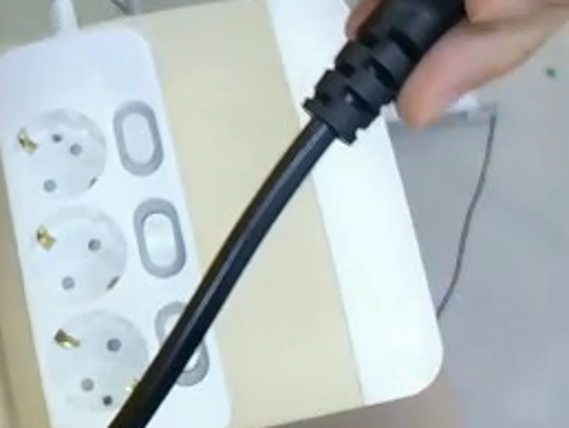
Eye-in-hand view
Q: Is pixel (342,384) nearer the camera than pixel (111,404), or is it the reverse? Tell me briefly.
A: Looks like pixel (111,404).
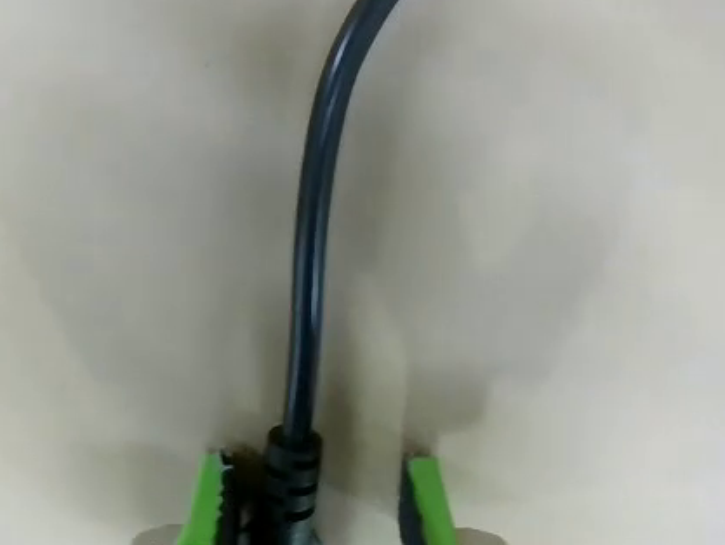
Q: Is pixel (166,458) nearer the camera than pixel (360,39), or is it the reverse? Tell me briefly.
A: Looks like pixel (360,39).
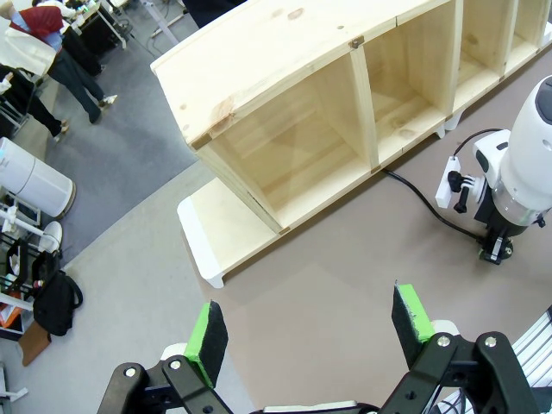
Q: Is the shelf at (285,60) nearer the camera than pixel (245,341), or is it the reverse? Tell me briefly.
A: Looks like the shelf at (285,60).
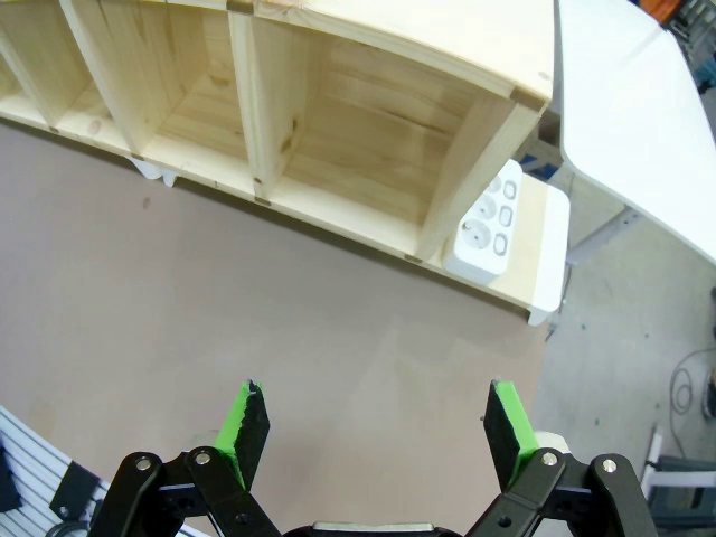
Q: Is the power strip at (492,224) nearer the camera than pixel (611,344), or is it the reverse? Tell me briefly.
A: Looks like the power strip at (492,224).
